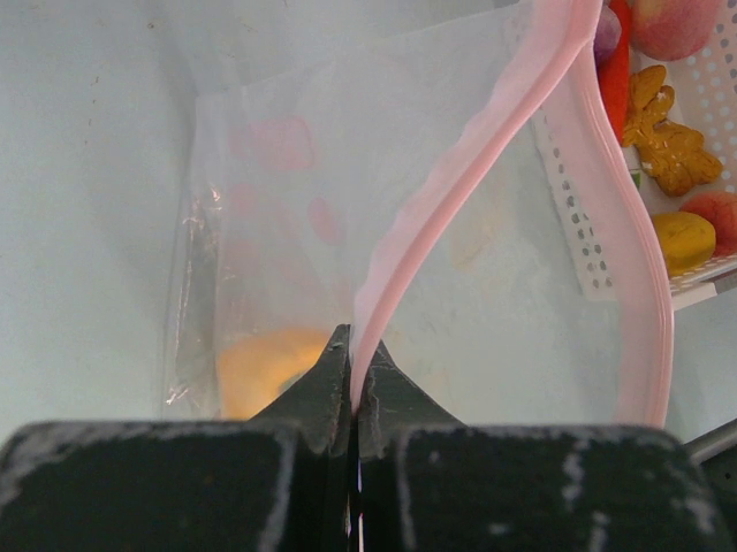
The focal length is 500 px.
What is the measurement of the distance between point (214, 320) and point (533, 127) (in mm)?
330

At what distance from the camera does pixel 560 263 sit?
45.0 centimetres

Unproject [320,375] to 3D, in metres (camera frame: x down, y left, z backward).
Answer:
(0.021, 0.010, -0.105)

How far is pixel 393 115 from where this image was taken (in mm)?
412

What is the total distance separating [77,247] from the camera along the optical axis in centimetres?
33.0

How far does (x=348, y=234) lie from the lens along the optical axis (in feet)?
1.265

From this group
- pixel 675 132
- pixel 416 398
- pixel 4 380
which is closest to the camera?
pixel 416 398

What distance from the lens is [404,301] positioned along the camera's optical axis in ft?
1.311

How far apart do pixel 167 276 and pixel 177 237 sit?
0.029 m

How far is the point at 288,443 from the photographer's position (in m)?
0.037

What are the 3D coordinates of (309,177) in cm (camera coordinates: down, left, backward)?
(-7.6, 4.6, -38.3)

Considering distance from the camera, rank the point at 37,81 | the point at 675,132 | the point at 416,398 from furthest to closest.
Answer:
1. the point at 675,132
2. the point at 37,81
3. the point at 416,398

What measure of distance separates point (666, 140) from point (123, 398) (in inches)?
20.49

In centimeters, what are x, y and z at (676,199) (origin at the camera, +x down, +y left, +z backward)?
(-7.6, -30.7, -49.4)

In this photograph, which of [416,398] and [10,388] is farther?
[10,388]

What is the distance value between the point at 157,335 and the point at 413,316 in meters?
0.193

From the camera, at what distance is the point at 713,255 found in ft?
1.470

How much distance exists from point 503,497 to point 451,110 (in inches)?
16.89

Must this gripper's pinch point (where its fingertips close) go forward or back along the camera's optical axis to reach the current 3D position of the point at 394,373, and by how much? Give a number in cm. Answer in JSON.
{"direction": "back", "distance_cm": 4.2}

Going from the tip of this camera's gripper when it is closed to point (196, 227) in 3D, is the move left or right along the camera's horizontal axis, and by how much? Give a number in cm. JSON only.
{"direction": "left", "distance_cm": 12.1}

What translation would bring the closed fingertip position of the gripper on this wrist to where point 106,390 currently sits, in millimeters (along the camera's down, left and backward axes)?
(57, 171, -177)

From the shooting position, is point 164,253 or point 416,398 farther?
point 164,253

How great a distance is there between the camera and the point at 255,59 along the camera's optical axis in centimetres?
38.2

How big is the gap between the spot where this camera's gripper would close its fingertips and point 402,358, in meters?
0.251

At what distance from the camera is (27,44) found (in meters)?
0.333

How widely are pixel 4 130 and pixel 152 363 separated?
18.3cm

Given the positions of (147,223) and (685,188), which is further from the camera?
(685,188)
